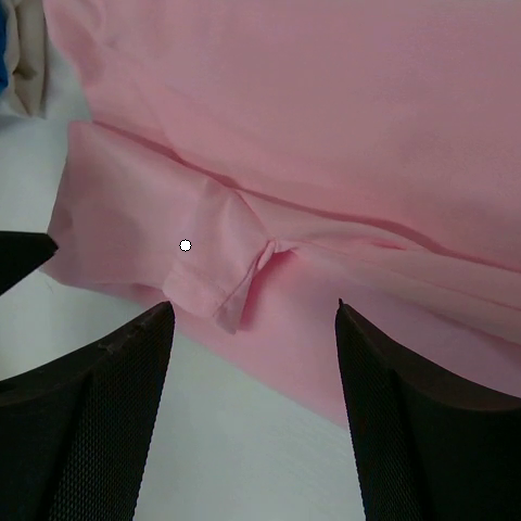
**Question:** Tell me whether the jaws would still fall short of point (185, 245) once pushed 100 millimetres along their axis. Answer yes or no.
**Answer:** No.

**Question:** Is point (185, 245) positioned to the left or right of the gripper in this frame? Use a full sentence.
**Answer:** For alignment with point (185, 245), the direction of travel is left.

